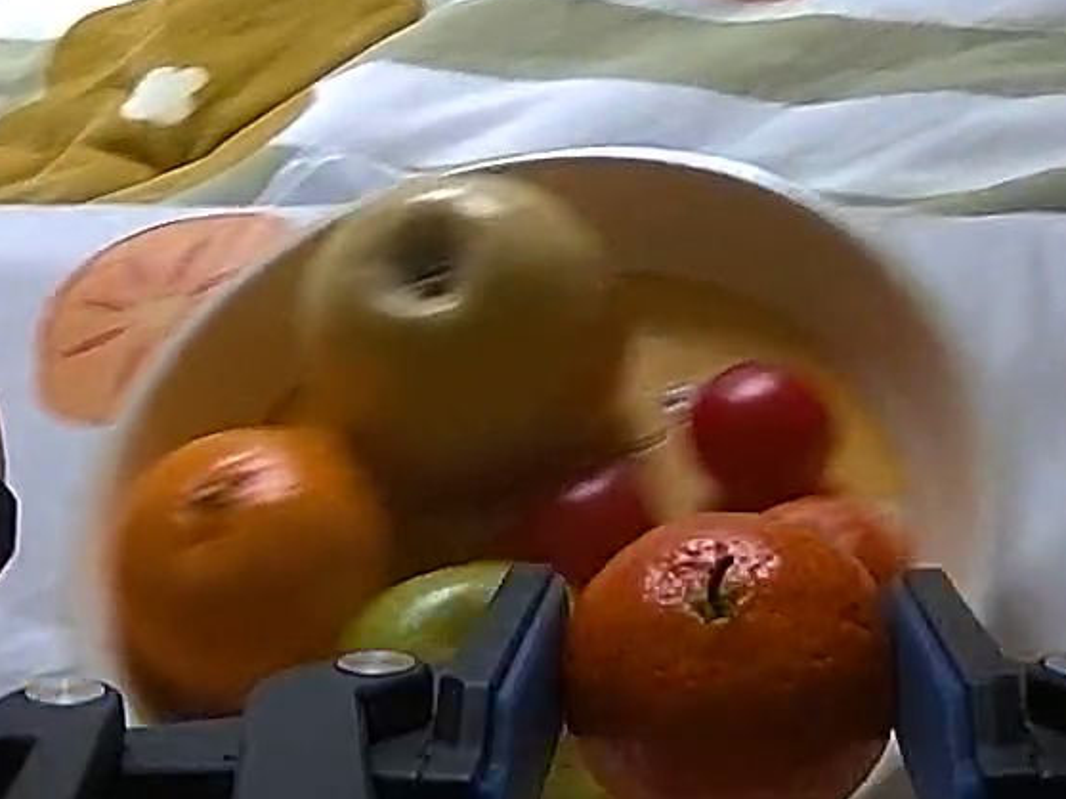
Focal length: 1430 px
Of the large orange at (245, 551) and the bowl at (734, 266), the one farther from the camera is the bowl.
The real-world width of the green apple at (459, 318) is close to 7 cm.
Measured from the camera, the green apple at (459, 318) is 28 cm away.
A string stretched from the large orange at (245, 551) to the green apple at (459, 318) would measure 6 cm.
